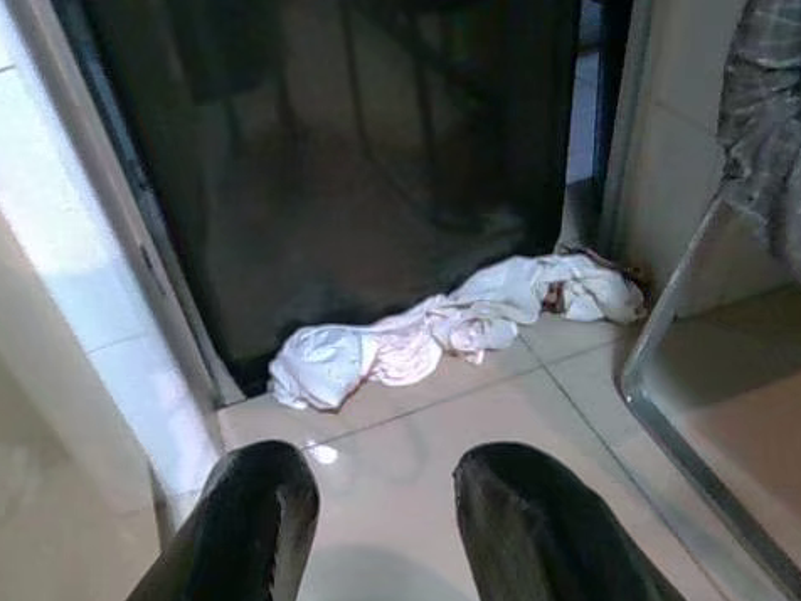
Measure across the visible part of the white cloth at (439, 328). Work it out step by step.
Real span ≈ 53.8 cm
Edge pixels: (271, 378), (620, 275)
Apparent span = sqrt((620 - 271)^2 + (378 - 275)^2) = 364 px
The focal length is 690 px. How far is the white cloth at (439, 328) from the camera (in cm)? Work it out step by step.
Distance = focal length * real span / apparent span = 690 * 53.8 / 364 = 102.0 cm
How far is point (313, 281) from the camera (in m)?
1.002
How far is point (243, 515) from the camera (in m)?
0.073
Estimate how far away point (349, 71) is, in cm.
81.8
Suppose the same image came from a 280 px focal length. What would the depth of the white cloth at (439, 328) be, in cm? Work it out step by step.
Distance = focal length * real span / apparent span = 280 * 53.8 / 364 = 41.4 cm
